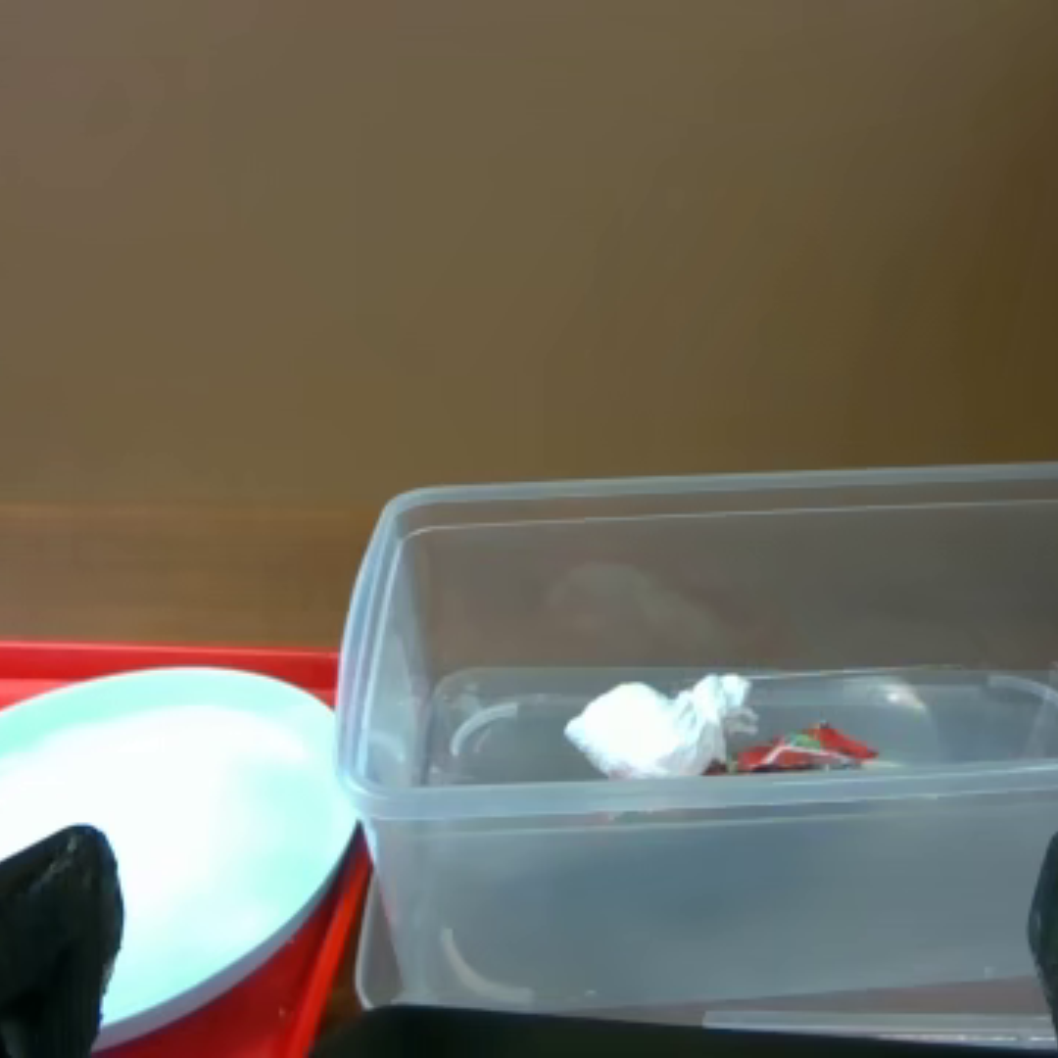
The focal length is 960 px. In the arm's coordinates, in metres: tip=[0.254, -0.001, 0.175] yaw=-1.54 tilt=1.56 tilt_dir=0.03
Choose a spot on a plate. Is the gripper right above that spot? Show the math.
Plate: at (177, 759)
Spot straight below the gripper: below the image
Offset right in the image ≈ -0.162 m
Offset up in the image ≈ 0.238 m
Image right, in the arm's axes = (cos(yaw), sin(yaw)) = (cos(-1.54), sin(-1.54)) = (0.031, -1.000)
Image up, in the arm's axes = (-sin(yaw), cos(yaw)) = (1.000, 0.031)
Move = offset right · image right + offset up · image up = -0.162 · (0.031, -1.000) + 0.238 · (1.000, 0.031) = (0.233, 0.169) m
New position = tip + move = (0.254, -0.001) + (0.233, 0.169) = (0.487, 0.168) m
Length of the move = √(0.233² + 0.169²) = 0.288 m
Lined up (within 0.02 m)? 0.288 ≥ 0.02, so no
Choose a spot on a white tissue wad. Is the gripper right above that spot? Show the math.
White tissue wad: at (648, 736)
Spot straight below the gripper: below the image
Offset right in the image ≈ 0.027 m
Offset up in the image ≈ 0.223 m
Image right, in the arm's axes = (cos(yaw), sin(yaw)) = (cos(-1.54), sin(-1.54)) = (0.031, -1.000)
Image up, in the arm's axes = (-sin(yaw), cos(yaw)) = (1.000, 0.031)
Move = offset right · image right + offset up · image up = 0.027 · (0.031, -1.000) + 0.223 · (1.000, 0.031) = (0.224, -0.020) m
New position = tip + move = (0.254, -0.001) + (0.224, -0.020) = (0.478, -0.021) m
Length of the move = √(0.224² + (-0.020)²) = 0.225 m
Lined up (within 0.02 m)? 0.225 ≥ 0.02, so no
